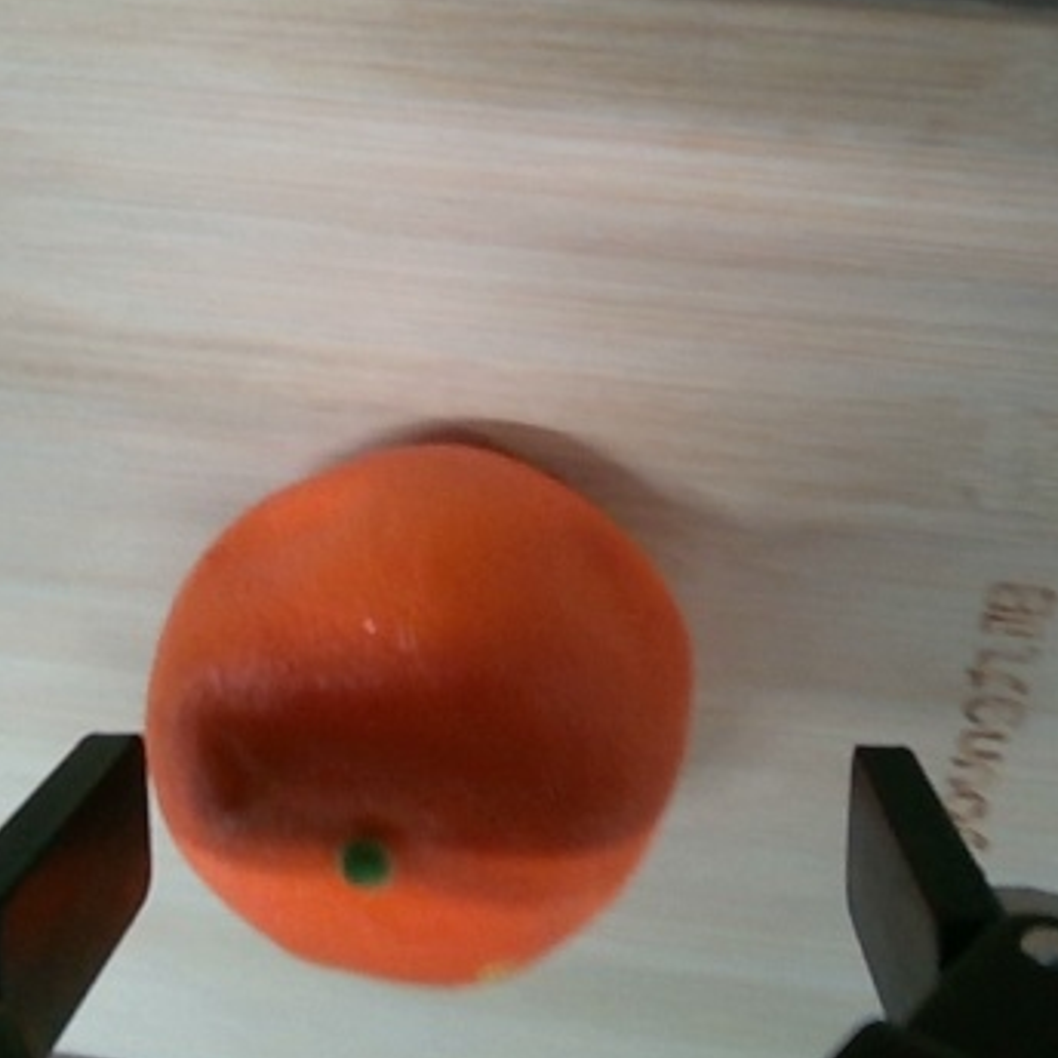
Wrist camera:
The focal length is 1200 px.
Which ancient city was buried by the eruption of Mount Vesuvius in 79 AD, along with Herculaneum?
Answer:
Pompeii
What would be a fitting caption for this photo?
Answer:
Gripper closing in on an orange fruit
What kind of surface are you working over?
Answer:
It is a pale surface with a wood grain.
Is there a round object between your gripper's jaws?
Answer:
Yes, there is a round object between them.
How far is the board near column 505, row 219 away from the orange near column 416, row 705? Round it.
Answer:
7 cm.
How wide does the orange near column 416, row 705 measure? Round it.
Answer:
7 cm.
